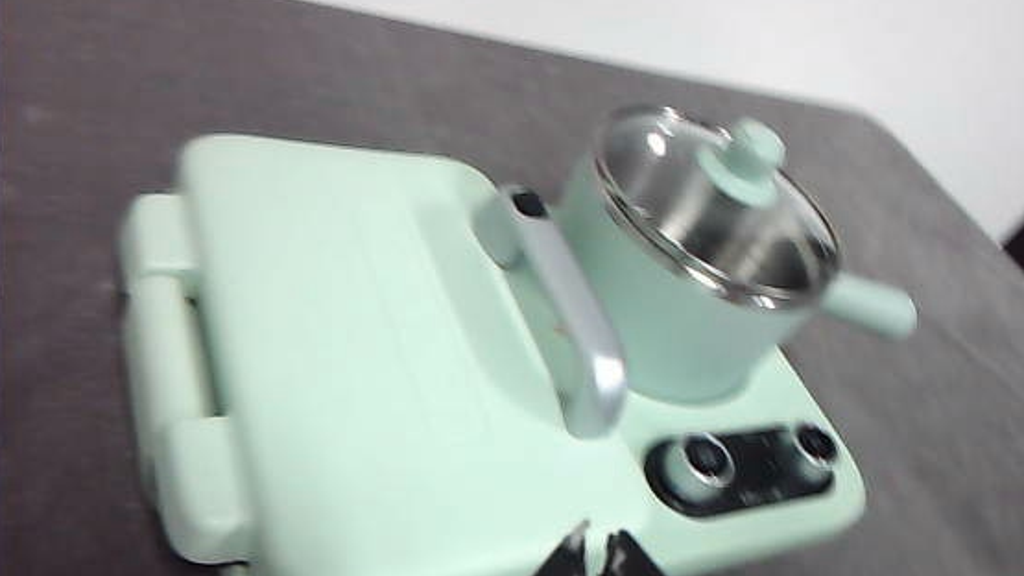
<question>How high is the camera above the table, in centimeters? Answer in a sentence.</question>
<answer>It's 35.5 cm up.</answer>
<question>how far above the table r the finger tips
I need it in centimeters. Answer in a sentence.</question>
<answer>The drop is 25.8 cm.</answer>
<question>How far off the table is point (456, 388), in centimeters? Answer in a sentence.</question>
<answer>Its height is 9.0 cm.</answer>
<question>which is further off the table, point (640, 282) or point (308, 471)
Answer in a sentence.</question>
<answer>Point (640, 282) is higher.</answer>
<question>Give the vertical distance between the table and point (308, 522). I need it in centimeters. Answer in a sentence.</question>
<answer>Its height is 8.7 cm.</answer>
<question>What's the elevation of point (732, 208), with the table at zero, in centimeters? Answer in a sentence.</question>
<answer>It's 15.4 cm up.</answer>
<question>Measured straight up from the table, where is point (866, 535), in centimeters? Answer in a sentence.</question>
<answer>Its height is 0.0 cm.</answer>
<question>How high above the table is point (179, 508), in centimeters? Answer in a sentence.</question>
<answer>It's 7.2 cm up.</answer>
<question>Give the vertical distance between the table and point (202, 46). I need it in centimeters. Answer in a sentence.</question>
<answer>It's 0.0 cm up.</answer>
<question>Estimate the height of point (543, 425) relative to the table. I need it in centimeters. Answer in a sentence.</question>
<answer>Its height is 9.1 cm.</answer>
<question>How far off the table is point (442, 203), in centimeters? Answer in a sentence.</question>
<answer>Its height is 8.9 cm.</answer>
